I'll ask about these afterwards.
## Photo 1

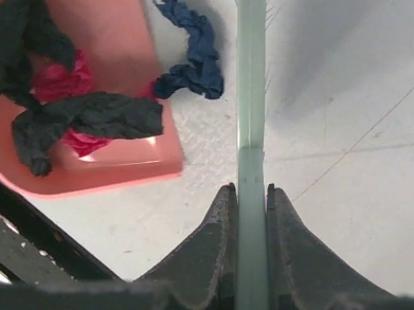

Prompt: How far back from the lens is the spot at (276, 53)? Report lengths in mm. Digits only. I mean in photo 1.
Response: 285

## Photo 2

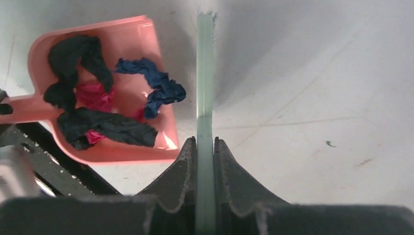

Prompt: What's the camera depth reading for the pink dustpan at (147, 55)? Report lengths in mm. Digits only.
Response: 259

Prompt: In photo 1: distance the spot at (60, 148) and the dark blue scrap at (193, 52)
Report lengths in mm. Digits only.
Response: 126

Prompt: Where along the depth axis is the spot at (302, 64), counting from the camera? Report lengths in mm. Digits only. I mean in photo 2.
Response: 271

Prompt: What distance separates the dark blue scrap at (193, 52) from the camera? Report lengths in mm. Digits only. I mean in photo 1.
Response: 285

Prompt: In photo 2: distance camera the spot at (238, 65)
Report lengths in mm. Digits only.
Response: 280

